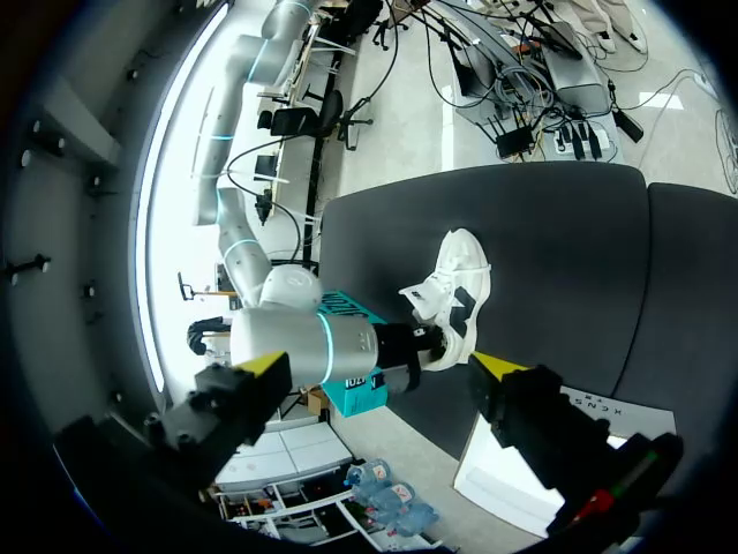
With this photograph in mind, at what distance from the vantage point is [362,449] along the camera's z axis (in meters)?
2.34

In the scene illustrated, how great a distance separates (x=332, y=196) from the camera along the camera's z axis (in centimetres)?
294.6

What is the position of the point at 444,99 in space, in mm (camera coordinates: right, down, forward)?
(481, -1178, 1319)

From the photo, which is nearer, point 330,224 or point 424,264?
point 424,264

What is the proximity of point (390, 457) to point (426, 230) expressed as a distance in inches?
93.30

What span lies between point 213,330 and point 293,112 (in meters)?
2.63

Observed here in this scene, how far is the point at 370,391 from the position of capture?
0.66 m

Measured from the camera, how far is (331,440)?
2.74 m

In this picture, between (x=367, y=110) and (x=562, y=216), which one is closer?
(x=562, y=216)

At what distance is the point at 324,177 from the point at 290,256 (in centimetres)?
122.2

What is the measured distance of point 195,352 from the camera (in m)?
2.02

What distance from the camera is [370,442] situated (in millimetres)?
2198

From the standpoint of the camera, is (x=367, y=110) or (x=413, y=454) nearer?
(x=413, y=454)

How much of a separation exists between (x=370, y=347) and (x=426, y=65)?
225.2 cm

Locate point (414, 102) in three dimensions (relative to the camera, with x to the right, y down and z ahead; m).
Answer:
(0.331, -1.403, 1.646)

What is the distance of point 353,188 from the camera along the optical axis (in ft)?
8.15

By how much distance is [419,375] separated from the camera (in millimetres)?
359

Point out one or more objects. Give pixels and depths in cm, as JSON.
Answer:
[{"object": "sneaker", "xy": [456, 290], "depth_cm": 42.8}]
